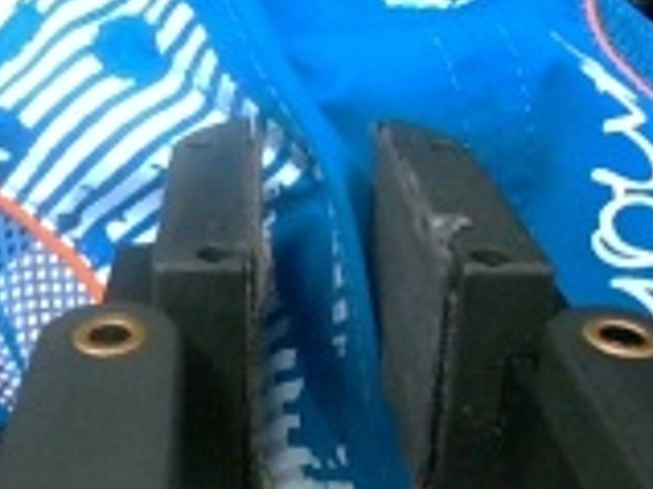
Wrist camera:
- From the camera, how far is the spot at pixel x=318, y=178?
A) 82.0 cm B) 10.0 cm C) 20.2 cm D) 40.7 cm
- B
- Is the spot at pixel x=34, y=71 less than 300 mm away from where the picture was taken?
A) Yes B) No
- A
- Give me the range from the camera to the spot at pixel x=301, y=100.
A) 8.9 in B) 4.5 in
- B
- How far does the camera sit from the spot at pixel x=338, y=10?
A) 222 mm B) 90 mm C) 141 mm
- C
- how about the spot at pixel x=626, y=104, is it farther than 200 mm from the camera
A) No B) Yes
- A
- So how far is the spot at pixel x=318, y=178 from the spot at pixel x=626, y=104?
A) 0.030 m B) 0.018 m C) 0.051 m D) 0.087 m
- C
